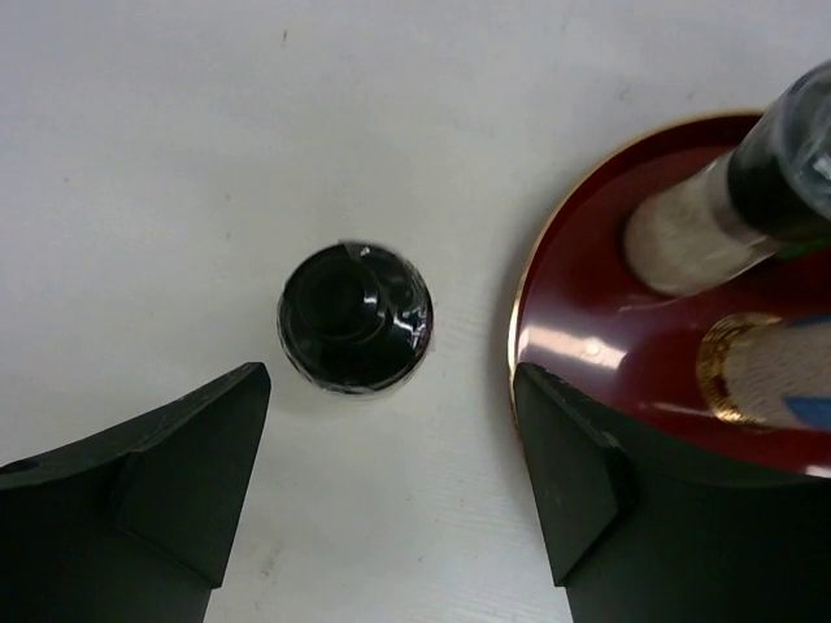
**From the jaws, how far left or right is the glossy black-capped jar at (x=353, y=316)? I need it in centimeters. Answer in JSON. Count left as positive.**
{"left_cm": 1.2}

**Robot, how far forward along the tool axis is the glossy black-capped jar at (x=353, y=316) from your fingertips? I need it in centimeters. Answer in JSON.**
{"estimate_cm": 2.0}

